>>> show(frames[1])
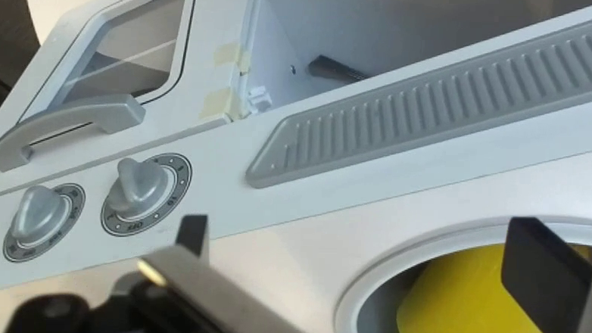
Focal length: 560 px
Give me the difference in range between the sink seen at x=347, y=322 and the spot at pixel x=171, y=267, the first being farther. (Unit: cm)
I'd say 16.9 cm.
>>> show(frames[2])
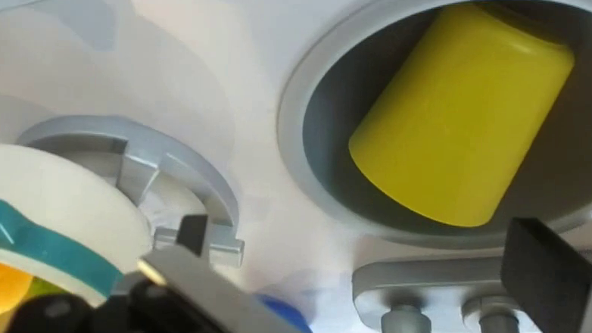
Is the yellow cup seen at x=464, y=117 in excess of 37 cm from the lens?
No.
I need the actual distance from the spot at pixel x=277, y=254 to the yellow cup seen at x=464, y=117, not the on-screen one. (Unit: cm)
14.2 cm
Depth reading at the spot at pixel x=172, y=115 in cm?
Close to 25.0 cm.
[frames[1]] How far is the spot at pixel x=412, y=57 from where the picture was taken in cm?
About 48.2 cm.
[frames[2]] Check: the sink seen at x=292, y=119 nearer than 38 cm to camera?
Yes.
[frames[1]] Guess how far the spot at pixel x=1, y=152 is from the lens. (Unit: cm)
It's 37.5 cm away.
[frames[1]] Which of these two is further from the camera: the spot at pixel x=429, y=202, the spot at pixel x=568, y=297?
The spot at pixel x=429, y=202, by depth.
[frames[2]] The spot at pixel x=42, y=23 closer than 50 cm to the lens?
Yes.
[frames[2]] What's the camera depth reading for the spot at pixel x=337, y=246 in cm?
Close to 31.4 cm.
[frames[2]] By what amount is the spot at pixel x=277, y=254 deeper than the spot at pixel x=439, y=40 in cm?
About 9.9 cm.
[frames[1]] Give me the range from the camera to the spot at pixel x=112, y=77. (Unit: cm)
About 44.9 cm.
